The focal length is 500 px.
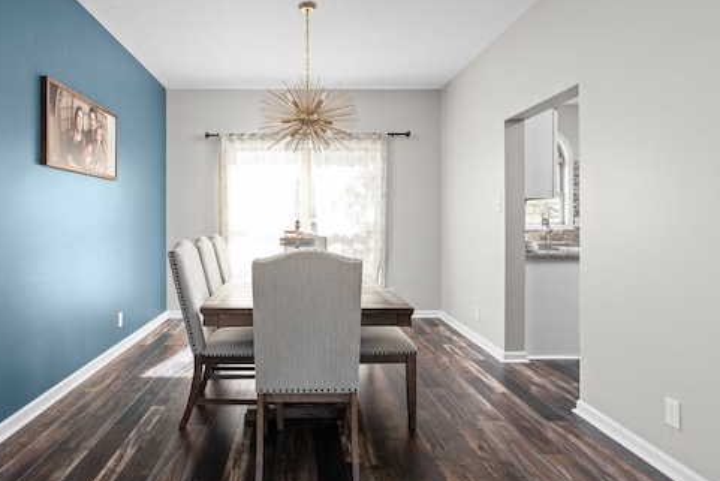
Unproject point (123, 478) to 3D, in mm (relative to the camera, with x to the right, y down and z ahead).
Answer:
(-1025, 1026, 2091)

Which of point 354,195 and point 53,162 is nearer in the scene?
point 53,162

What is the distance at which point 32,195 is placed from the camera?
2.69 m

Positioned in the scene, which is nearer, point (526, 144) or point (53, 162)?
point (53, 162)

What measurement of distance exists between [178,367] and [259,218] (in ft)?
7.50

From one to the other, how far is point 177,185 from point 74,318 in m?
2.61

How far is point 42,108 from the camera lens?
2761 millimetres

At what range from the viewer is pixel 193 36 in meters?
3.92

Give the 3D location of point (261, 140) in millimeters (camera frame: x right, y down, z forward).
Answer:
(-1137, -1147, 5526)

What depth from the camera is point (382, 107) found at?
18.9ft

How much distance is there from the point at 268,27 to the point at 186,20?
0.63 m

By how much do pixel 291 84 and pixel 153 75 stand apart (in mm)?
1456

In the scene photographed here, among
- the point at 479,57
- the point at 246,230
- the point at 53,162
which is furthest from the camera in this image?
the point at 246,230

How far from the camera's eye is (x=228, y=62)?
15.0 ft

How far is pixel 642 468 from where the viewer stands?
2418 millimetres

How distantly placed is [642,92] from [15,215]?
327cm

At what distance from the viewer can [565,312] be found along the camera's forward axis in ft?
13.8

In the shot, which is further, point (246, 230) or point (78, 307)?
point (246, 230)

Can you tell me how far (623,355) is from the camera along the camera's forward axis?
8.89 ft

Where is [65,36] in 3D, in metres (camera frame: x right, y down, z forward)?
(-1.95, -1.34, 3.05)

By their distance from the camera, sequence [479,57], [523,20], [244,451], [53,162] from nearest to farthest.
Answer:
[244,451]
[53,162]
[523,20]
[479,57]

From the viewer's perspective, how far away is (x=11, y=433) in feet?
8.03

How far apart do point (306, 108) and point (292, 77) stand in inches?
74.4
